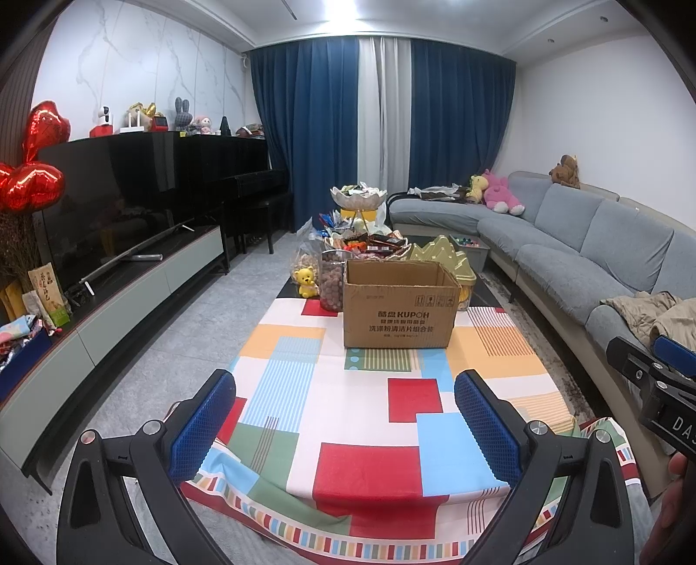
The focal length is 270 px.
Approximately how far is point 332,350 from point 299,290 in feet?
0.889

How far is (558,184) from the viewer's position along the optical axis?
159.7 centimetres

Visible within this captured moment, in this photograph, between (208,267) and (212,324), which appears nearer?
(212,324)

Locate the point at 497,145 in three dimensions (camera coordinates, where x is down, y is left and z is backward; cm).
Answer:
(-172.7, -175.4, -235.1)

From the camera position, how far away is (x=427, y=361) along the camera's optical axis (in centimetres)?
53.2

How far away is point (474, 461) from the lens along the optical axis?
0.318 metres

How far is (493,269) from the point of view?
1.966 m

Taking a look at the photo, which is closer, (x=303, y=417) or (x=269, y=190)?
(x=303, y=417)

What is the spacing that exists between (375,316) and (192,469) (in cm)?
47.7

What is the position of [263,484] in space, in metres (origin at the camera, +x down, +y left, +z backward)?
(0.257, 0.111, -0.286)

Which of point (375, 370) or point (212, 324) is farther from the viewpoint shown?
point (212, 324)

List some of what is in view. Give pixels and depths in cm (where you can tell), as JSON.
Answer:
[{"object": "small yellow bear", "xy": [307, 280], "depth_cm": 75.8}, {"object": "grey sofa", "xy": [587, 244]}, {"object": "TV", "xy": [109, 209]}, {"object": "gold mountain-lid tin", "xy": [453, 261], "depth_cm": 66.5}, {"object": "open brown cardboard box", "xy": [399, 311], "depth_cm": 51.9}, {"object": "white footed bowl", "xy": [358, 199], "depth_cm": 81.5}]

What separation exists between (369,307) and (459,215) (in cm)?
187.8

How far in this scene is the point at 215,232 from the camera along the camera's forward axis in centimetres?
171.0

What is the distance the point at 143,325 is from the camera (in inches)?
42.26

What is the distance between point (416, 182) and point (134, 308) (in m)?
2.805

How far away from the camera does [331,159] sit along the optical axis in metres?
2.576

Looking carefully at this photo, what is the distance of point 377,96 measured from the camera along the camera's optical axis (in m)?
2.230
